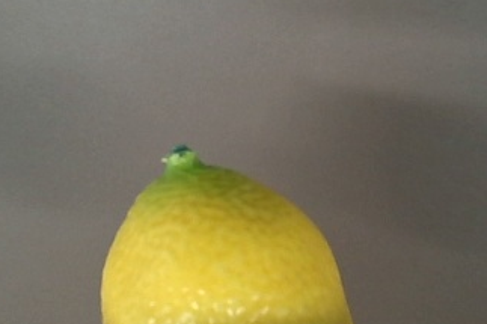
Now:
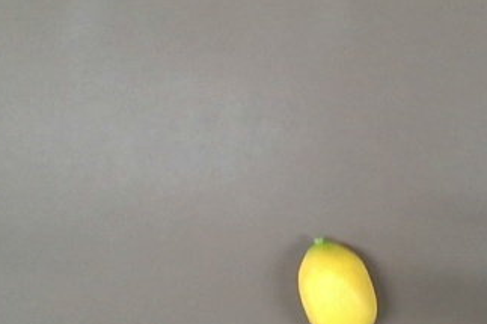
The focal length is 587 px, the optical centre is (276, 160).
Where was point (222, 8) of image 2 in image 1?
out of view
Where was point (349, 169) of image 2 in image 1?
out of view
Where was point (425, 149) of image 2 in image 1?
out of view
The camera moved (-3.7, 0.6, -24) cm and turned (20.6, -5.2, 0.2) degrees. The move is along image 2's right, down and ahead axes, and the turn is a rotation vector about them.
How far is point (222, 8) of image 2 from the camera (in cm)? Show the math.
In image 1: out of view, so can't triangulate
Depth by eye ≈ 56.2 cm
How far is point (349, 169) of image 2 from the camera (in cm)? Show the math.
In image 1: out of view, so can't triangulate
Depth by eye ≈ 54.5 cm
